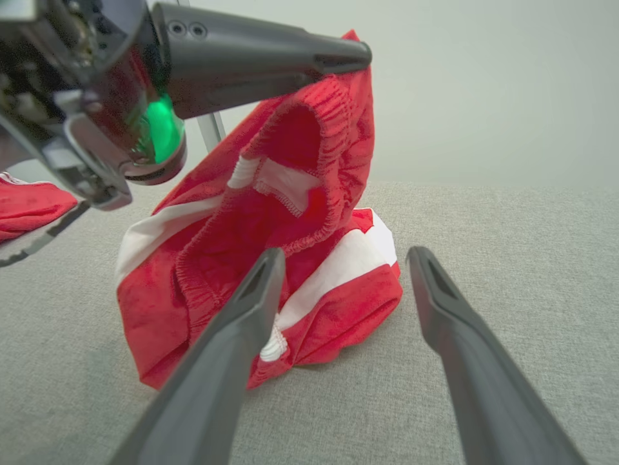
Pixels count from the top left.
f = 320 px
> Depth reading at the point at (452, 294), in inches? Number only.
3.1
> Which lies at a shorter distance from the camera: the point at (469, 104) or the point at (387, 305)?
point at (387, 305)
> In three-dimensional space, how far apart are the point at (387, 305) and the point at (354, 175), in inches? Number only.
4.0
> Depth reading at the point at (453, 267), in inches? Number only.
10.1
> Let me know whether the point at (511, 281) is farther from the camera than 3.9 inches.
yes
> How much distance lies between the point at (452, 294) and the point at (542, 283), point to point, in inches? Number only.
8.3
